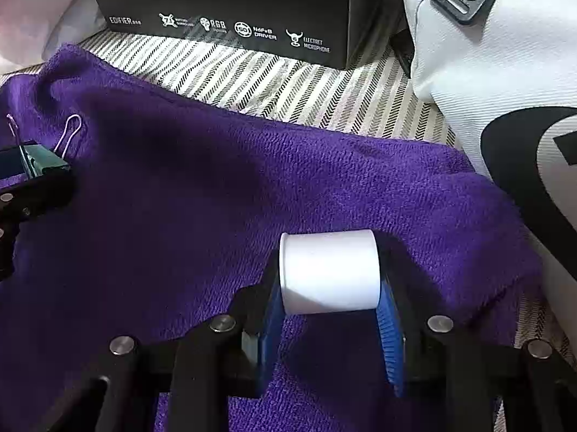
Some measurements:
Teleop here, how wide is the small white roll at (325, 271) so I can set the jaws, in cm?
3.1
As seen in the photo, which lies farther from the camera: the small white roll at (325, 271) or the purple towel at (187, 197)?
purple towel
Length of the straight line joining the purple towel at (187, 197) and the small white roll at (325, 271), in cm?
7.7
